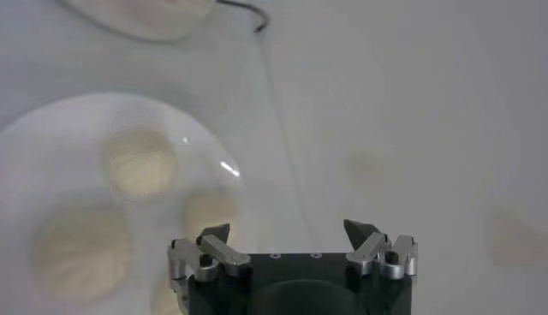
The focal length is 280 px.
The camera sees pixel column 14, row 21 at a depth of twenty-eight centimetres.
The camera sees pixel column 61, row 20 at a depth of thirty-one centimetres.
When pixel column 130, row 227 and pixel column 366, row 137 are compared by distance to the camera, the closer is pixel column 130, row 227.
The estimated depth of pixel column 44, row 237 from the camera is twenty-five centimetres.
